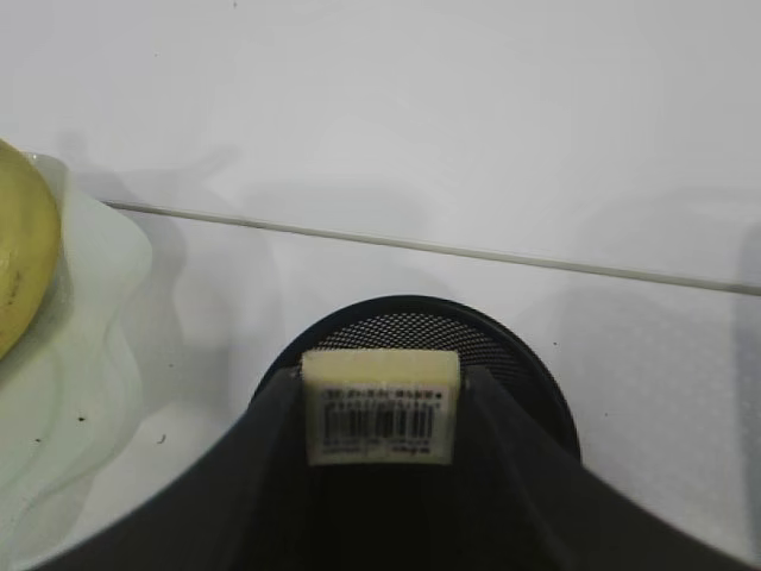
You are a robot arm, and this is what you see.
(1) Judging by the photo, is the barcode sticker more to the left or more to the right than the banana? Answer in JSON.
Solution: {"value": "right"}
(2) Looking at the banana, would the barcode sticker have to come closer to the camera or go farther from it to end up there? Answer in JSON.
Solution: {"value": "farther"}
